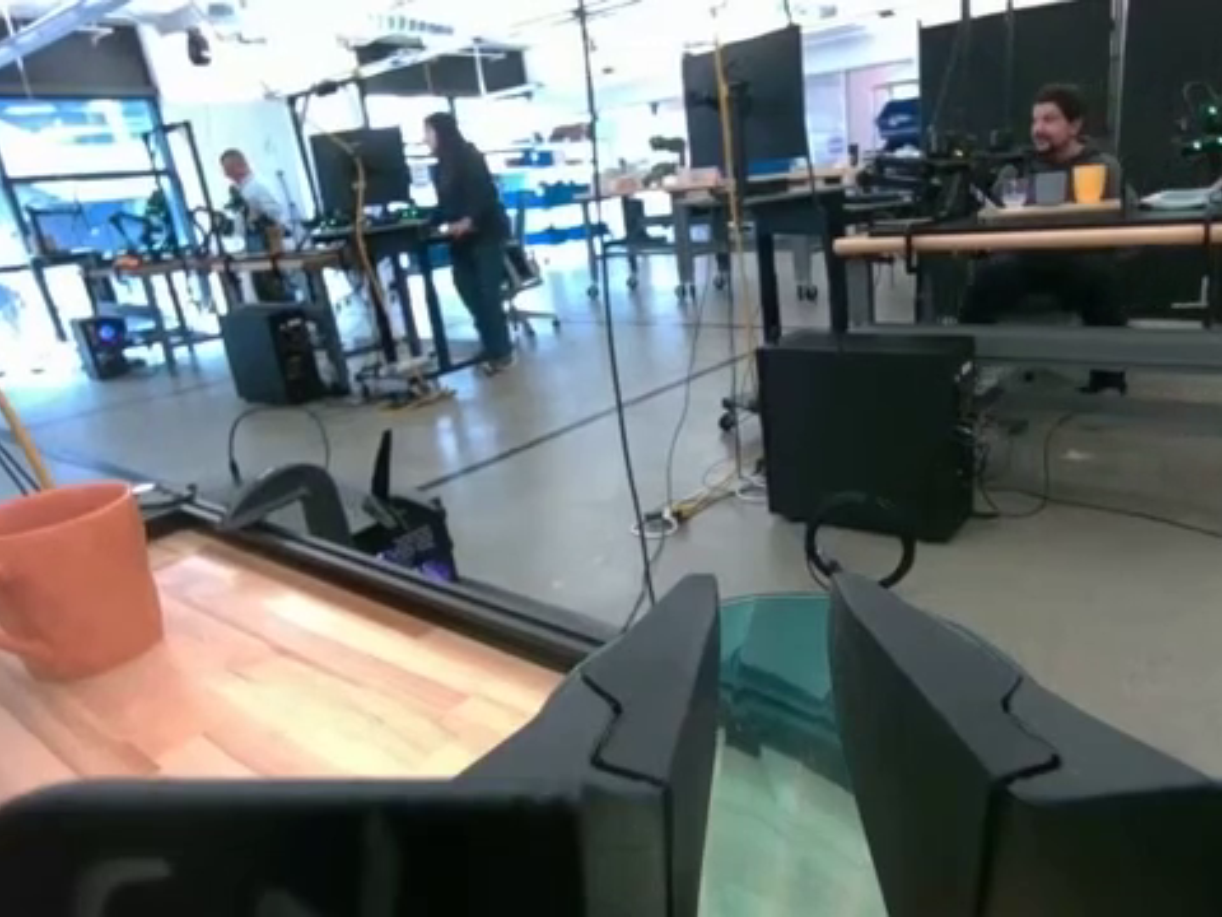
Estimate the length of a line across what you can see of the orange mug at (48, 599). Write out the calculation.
Actual span: about 11.4 cm
Edge pixels: (28, 496), (65, 679)
Apparent span = sqrt((65 - 28)^2 + (679 - 496)^2) = 187 px
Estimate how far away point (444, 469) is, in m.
3.330
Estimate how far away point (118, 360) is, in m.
5.126
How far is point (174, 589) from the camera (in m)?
0.597
